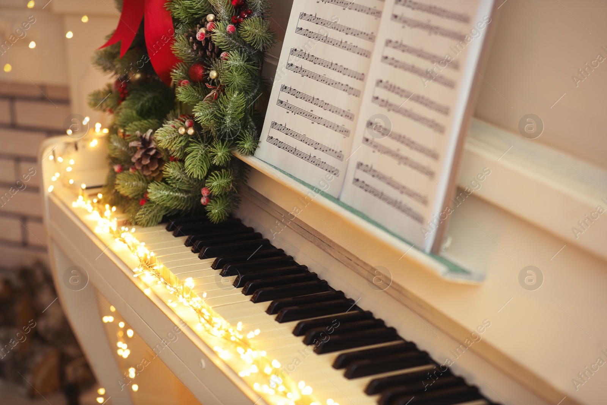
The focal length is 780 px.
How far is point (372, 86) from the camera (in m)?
0.770
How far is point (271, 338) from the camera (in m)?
0.773
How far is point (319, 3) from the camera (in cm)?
83.4
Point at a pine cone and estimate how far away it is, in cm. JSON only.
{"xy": [147, 155], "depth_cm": 96.7}
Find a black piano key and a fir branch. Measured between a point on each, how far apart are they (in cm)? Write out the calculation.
Black piano key: at (357, 340), depth ~ 76.9 cm
Fir branch: at (197, 159), depth ~ 90.3 cm
Offset in the image plane ~ 25.5 cm
Depth offset = 90.3 - 76.9 = 13.4 cm
Distance = sqrt(offset in the image plane**2 + depth offset**2) = sqrt(25.5**2 + 13.4**2) = 28.8 cm
